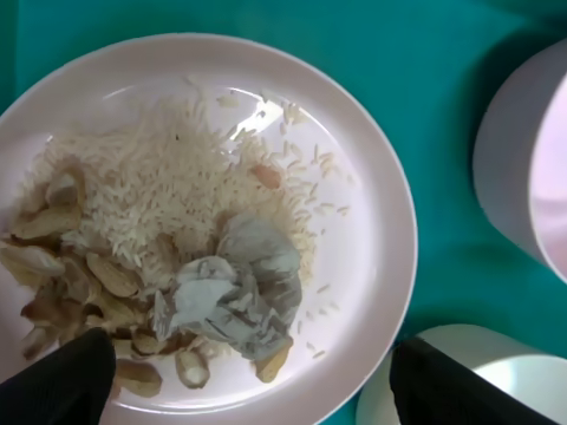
do i go right to grab the scraps at (69, 278)? Reply YES or NO.
Answer:
NO
distance from fingertips to the plate at (349, 141), in cm?
Answer:
The fingertips are 10.0 centimetres from the plate at (349, 141).
How far forward along the gripper's pointing direction does the crumpled silver-grey wrapper at (234, 293) sit relative to the gripper's fingertips, in cm?
Answer:
2.1 centimetres along the approach axis.
